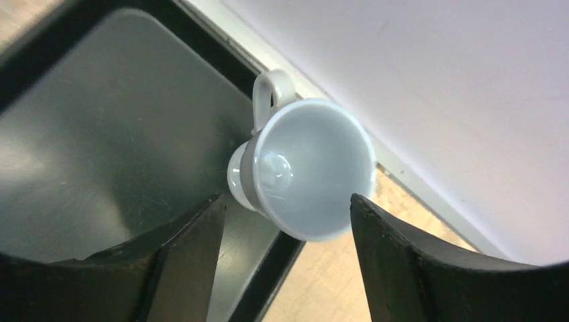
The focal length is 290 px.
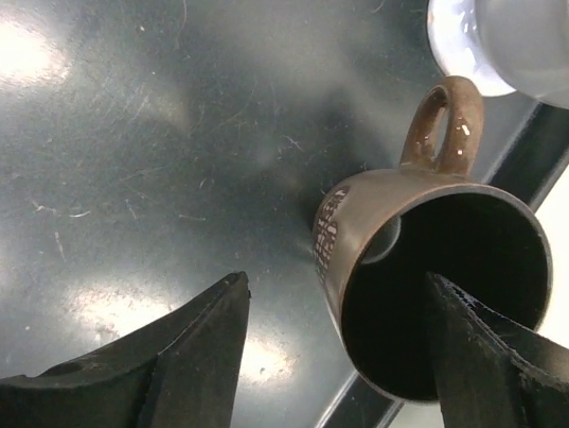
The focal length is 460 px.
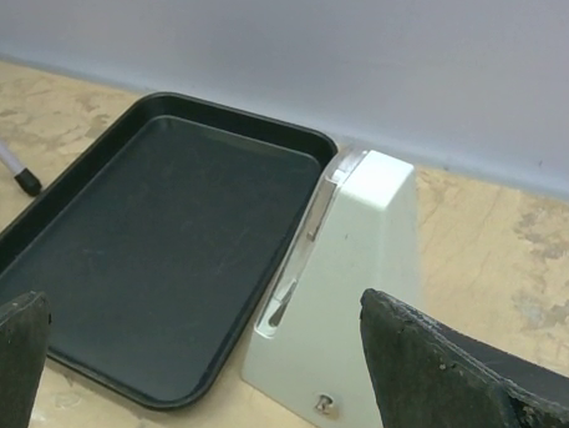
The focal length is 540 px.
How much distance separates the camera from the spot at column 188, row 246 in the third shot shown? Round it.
19 inches.
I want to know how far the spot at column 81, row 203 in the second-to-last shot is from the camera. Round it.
7 inches.
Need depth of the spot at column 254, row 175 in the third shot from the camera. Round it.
22 inches.
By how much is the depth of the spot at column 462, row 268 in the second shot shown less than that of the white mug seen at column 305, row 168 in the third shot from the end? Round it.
2 inches.
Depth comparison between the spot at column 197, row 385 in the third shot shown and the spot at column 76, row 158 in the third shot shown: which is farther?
The spot at column 76, row 158 in the third shot shown.
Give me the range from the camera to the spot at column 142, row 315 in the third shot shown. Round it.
17 inches.
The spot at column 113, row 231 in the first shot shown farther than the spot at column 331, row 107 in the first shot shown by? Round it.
1 inch.
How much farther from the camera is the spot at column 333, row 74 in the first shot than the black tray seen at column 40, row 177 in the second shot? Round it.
4 inches.
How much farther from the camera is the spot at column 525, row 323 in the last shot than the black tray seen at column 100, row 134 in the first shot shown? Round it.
10 inches.
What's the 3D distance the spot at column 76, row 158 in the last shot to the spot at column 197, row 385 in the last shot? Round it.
12 inches.
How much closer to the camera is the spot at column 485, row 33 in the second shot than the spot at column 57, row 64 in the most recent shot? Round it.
22 inches.
